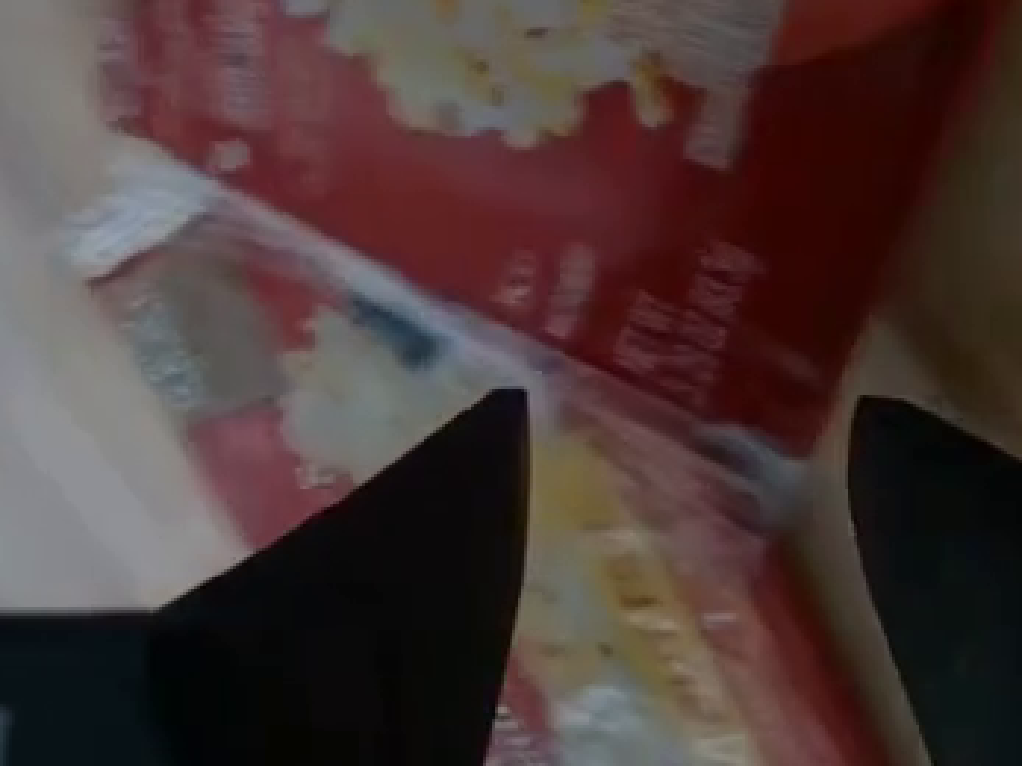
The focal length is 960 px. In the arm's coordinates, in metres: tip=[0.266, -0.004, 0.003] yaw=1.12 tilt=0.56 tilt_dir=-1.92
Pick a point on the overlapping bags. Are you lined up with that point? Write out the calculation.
Overlapping bags: pixel (552, 240)
Going straight down, the gripper lands at: (706, 440)
Gap right in the picture ≈ -0.014 m
Gap up in the picture ≈ 0.025 m
Picture right, in the arm's axes = (cos(yaw), sin(yaw)) = (cos(1.12), sin(1.12)) = (0.436, 0.900)
Picture up, in the arm's axes = (-sin(yaw), cos(yaw)) = (-0.900, 0.436)
Move = gap right × picture right + gap up × picture up = -0.014 × (0.436, 0.900) + 0.025 × (-0.900, 0.436) = (-0.029, -0.002) m
New position = tip + move = (0.266, -0.004) + (-0.029, -0.002) = (0.237, -0.006) m
Distance to move = √((-0.029)² + (-0.002)²) = 0.029 m
Lined up (within 0.02 m)? 0.029 ≥ 0.02, so no
